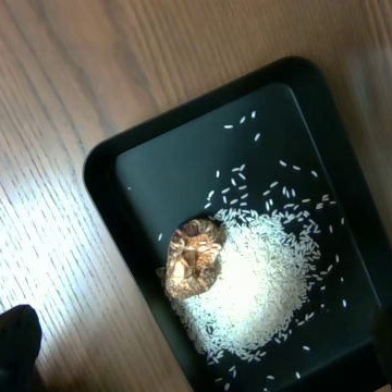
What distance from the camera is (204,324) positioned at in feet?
0.994

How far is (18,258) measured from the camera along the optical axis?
0.289 m

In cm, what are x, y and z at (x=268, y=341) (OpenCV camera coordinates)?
(6.4, 12.8, 30.9)

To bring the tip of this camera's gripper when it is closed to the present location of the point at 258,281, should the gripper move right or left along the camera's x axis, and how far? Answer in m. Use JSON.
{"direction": "right", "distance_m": 0.052}

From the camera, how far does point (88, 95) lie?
10.98 inches

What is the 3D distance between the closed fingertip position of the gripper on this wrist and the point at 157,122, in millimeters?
188

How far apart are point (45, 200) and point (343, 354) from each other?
0.293 metres

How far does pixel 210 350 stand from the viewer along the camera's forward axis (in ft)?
1.005

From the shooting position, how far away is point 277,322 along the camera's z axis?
30.8 centimetres

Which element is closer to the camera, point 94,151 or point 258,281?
point 94,151

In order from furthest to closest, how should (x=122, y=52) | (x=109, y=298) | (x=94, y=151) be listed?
(x=109, y=298) > (x=122, y=52) > (x=94, y=151)

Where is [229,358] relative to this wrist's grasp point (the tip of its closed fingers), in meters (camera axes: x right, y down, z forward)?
(0.027, 0.109, 0.213)

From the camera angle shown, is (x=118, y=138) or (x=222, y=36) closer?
(x=118, y=138)

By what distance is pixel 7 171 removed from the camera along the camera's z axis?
28.1 cm

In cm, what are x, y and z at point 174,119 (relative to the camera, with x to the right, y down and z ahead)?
(-1.6, -5.8, 26.7)

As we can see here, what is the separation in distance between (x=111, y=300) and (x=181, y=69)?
7.79 inches

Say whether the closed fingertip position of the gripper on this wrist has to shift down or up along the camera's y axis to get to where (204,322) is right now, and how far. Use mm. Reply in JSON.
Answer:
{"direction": "down", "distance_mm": 75}

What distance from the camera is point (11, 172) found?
28.1 cm

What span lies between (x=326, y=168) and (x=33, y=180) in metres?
0.240

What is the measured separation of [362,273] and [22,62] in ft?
1.088

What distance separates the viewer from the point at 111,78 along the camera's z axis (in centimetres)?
27.9

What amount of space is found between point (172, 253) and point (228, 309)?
0.074 metres

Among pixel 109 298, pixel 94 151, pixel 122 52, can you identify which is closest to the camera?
pixel 94 151

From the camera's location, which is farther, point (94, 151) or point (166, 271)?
point (166, 271)

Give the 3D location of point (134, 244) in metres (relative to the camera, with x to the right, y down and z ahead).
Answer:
(-0.050, 0.039, 0.289)

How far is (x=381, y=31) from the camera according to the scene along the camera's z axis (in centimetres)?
29.4

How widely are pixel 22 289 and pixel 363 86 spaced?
1.087 feet
